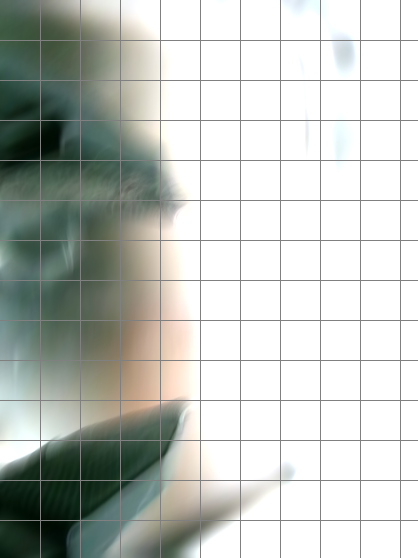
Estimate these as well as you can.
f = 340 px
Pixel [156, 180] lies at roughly 3 in from the camera.
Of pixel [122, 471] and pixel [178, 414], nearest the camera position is pixel [122, 471].
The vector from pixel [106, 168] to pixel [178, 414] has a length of 3 in.
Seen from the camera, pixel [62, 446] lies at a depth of 3 in.
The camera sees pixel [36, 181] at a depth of 3 in.
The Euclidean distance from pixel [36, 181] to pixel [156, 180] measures 1 in.
